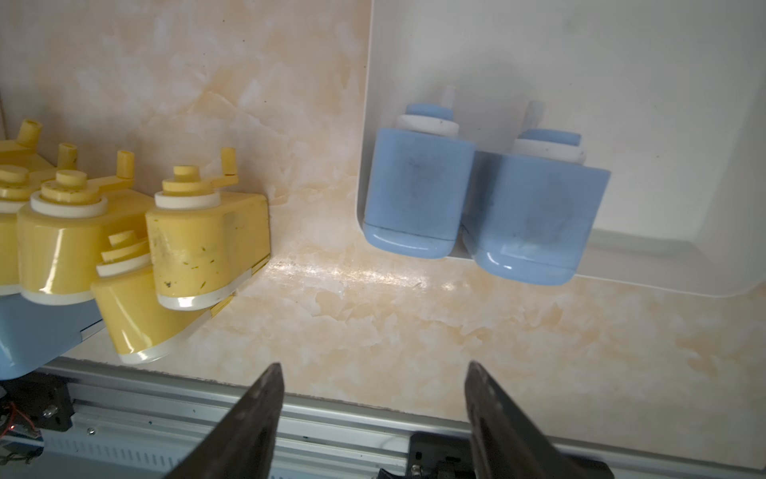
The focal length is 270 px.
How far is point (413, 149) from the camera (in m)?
0.14
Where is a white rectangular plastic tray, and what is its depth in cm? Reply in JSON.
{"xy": [644, 74], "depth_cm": 18.4}
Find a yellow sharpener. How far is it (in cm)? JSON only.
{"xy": [206, 225], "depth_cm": 16.9}
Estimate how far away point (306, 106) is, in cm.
21.6
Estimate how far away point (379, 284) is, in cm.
24.7
